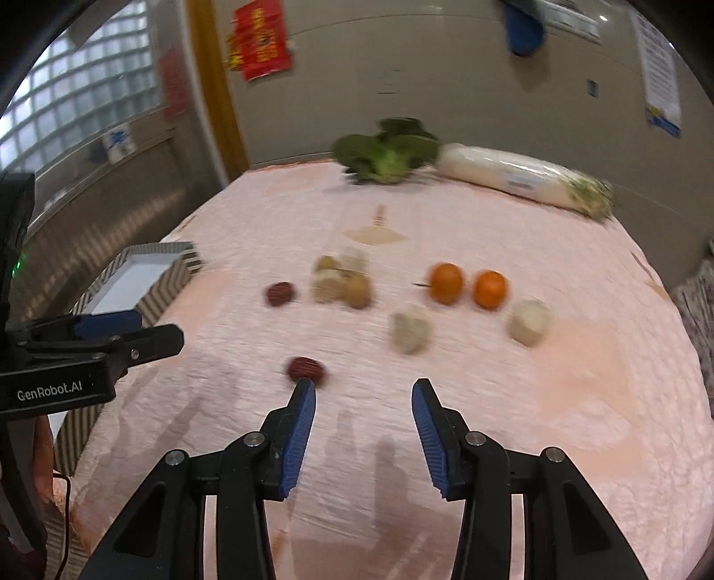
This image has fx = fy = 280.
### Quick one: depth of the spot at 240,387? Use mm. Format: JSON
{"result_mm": 191}

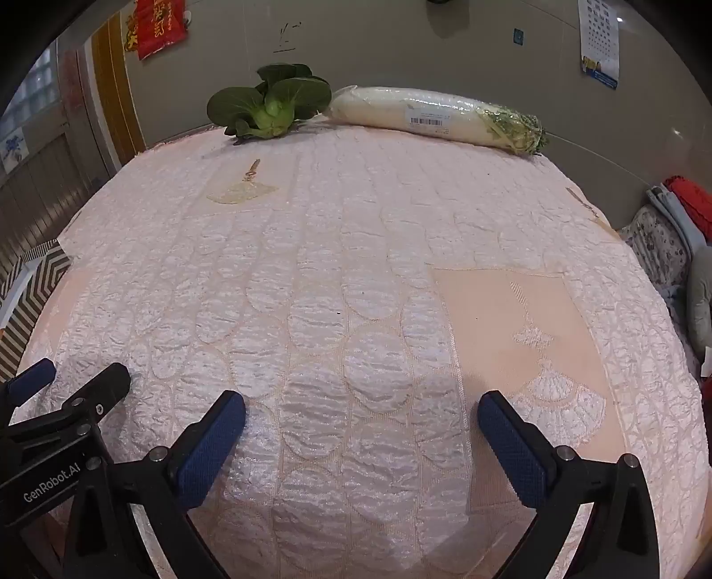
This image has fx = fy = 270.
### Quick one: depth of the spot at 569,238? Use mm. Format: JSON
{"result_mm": 183}

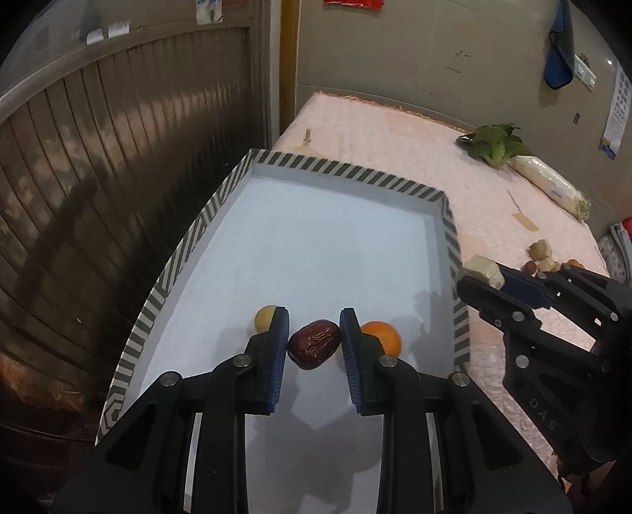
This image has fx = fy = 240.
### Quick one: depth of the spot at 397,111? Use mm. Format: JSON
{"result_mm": 490}

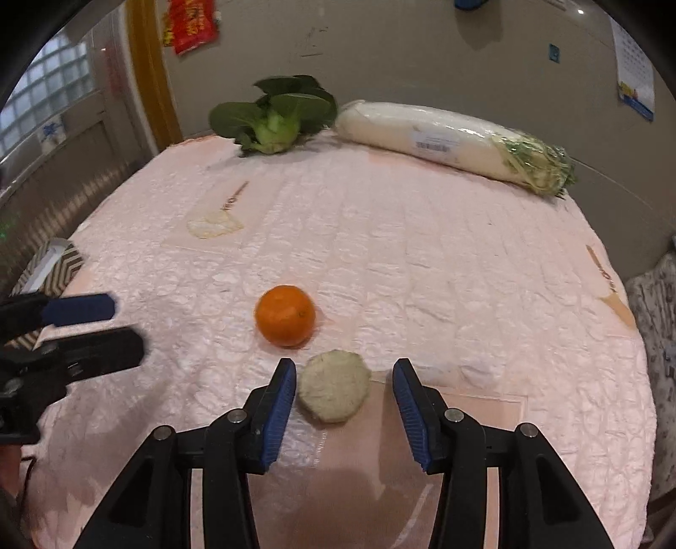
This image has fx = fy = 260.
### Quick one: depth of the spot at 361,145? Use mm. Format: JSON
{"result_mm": 314}

